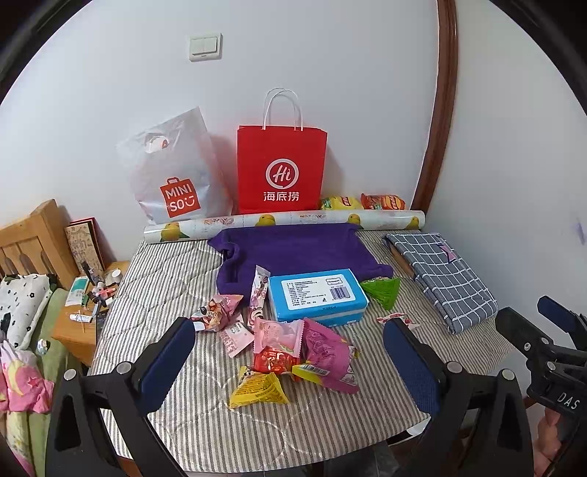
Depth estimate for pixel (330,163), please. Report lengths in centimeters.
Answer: 67.6 centimeters
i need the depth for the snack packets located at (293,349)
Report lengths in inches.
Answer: 11.2 inches
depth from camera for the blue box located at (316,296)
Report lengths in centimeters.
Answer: 35.5 centimeters
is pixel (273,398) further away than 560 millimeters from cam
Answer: no
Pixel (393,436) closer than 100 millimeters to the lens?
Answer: no
